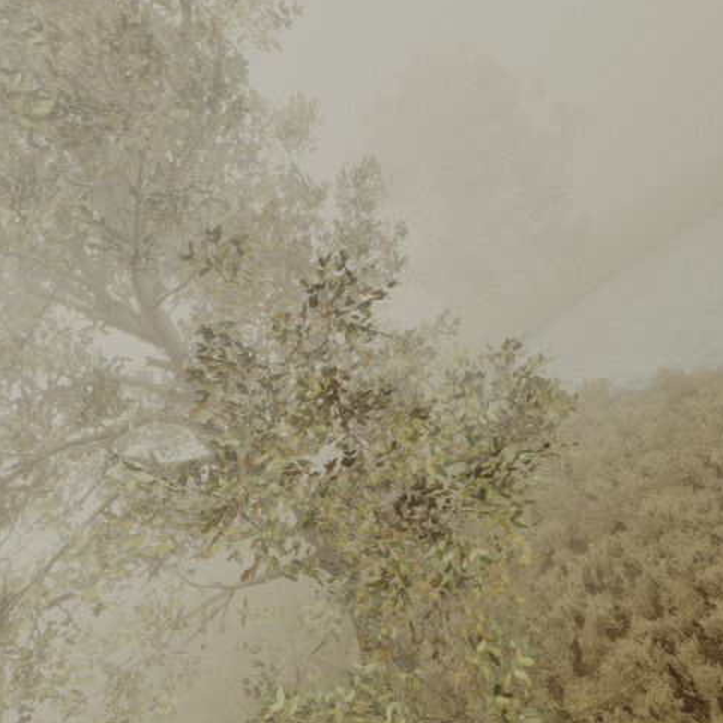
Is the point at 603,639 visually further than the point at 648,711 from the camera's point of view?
Yes

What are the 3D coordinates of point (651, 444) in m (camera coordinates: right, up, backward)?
(6.43, -1.87, -10.66)

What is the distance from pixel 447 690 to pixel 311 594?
6276mm

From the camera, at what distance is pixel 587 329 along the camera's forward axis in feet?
72.7

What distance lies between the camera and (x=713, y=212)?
26.2 m

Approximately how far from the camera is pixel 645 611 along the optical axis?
7176 millimetres

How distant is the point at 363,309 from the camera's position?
15.4ft

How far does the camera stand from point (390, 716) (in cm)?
483

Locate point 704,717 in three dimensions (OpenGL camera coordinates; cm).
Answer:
(394, -411, -541)

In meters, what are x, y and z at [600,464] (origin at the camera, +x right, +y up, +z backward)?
(5.60, -2.43, -11.23)

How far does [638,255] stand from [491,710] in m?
28.6

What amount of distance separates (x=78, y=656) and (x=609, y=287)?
1339 inches

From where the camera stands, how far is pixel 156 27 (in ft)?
21.9

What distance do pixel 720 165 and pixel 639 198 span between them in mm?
8633

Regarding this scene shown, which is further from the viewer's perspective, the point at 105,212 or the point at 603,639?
the point at 105,212

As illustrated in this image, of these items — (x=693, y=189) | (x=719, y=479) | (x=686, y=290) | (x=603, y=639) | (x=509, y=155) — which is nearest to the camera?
(x=603, y=639)

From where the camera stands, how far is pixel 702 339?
48.1 feet

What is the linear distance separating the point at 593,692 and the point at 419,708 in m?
2.80

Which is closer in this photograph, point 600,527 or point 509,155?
point 600,527

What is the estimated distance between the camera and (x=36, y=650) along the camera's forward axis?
248 inches

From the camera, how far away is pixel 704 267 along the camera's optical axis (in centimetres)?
1997

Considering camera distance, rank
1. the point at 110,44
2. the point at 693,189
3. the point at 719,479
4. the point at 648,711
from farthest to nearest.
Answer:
the point at 693,189 → the point at 719,479 → the point at 648,711 → the point at 110,44

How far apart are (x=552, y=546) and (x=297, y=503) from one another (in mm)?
6414
